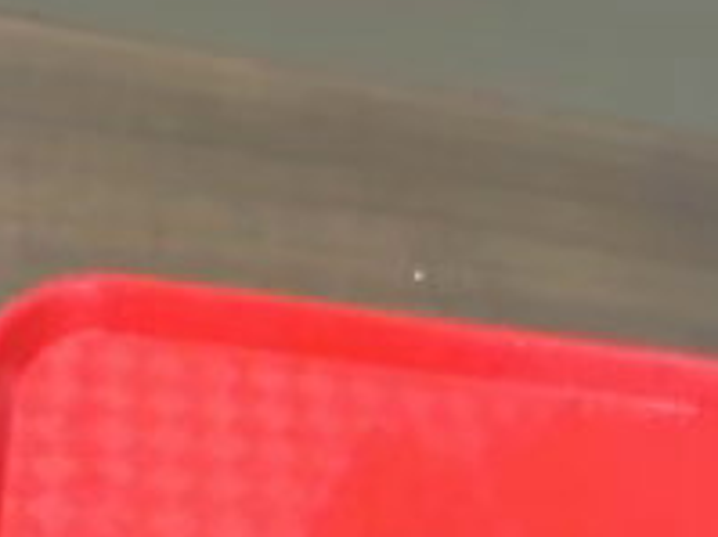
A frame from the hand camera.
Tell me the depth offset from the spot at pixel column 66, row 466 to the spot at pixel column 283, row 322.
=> 0.071 metres.
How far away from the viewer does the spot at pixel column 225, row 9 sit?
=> 0.589 metres.
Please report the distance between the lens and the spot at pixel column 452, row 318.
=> 0.460 metres.
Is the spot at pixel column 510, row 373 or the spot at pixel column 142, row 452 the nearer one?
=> The spot at pixel column 142, row 452.
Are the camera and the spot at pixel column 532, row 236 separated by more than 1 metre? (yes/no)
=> No.
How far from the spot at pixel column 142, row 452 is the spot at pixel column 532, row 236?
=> 0.240 metres.
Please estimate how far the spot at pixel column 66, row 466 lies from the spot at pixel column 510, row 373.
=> 0.171 metres.
